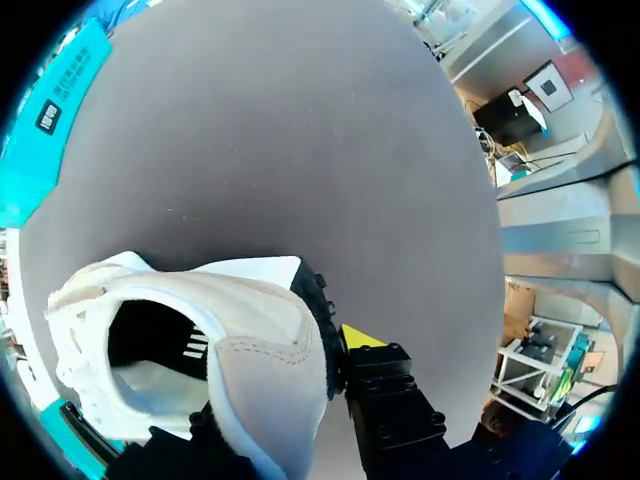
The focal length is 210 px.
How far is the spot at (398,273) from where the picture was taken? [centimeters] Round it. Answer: 19 cm
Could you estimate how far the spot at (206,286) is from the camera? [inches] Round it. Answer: 3 in
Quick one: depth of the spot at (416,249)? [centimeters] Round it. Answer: 19 cm
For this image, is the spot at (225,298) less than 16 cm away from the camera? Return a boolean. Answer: True
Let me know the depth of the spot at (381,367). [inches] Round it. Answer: 3 in
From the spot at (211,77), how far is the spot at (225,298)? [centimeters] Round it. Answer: 24 cm
